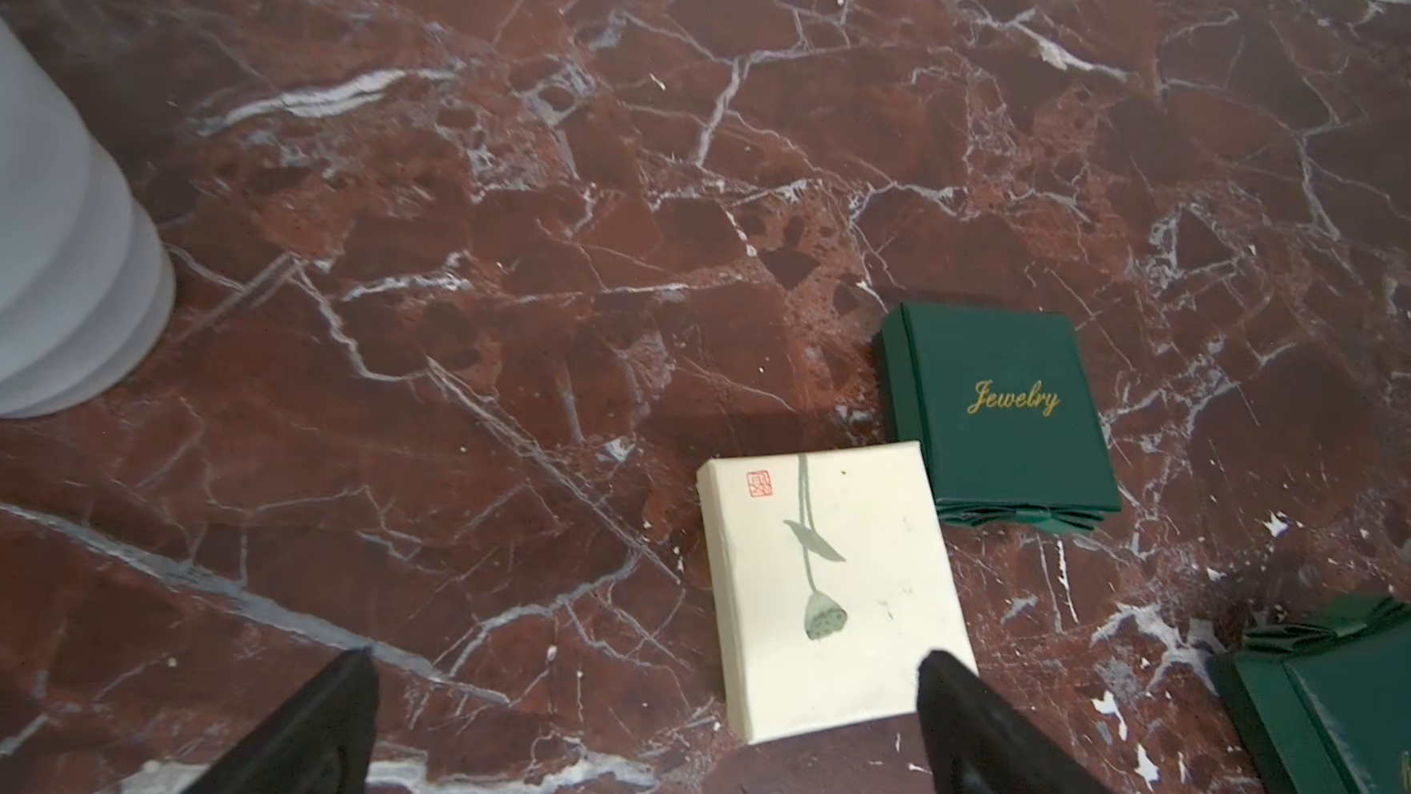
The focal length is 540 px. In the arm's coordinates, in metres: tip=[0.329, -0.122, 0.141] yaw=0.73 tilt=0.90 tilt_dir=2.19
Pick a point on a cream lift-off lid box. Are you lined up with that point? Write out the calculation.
Cream lift-off lid box: at (833, 577)
Spot straight below the gripper: (607, 656)
Gap right in the picture ≈ 0.079 m
Gap up in the picture ≈ 0.025 m
Picture right, in the arm's axes = (cos(yaw), sin(yaw)) = (cos(0.73), sin(0.73)) = (0.745, 0.667)
Picture up, in the arm's axes = (-sin(yaw), cos(yaw)) = (-0.667, 0.745)
Move = gap right * picture right + gap up * picture up = 0.079 * (0.745, 0.667) + 0.025 * (-0.667, 0.745) = (0.042, 0.071) m
Goal = tip + move = (0.329, -0.122) + (0.042, 0.071) = (0.371, -0.051) m
Length of the move = sqrt(0.042^2 + 0.071^2) = 0.082 m
Lined up (within 0.02 m)? 0.082 >= 0.02, so no
